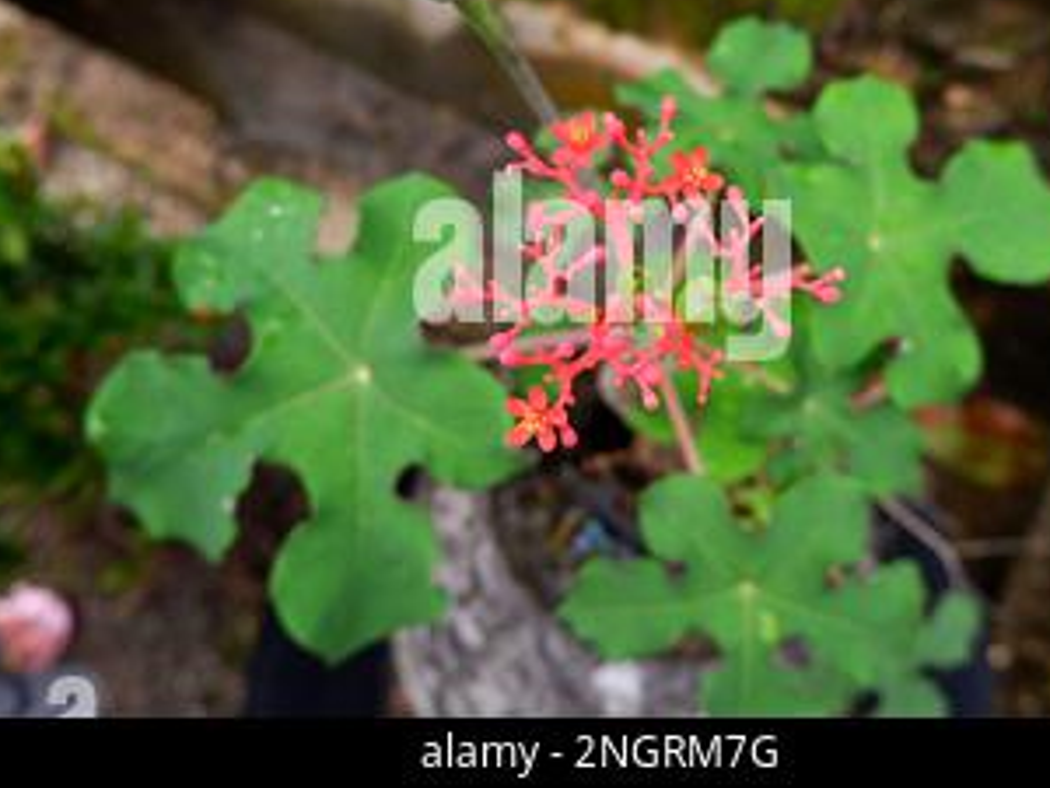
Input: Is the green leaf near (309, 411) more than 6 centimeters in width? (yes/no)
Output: Yes.
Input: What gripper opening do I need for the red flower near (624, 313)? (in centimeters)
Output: 7.8 centimeters.
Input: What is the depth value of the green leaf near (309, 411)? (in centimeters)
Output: 64.0 centimeters.
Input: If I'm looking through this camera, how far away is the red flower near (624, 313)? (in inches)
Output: 20.6 inches.
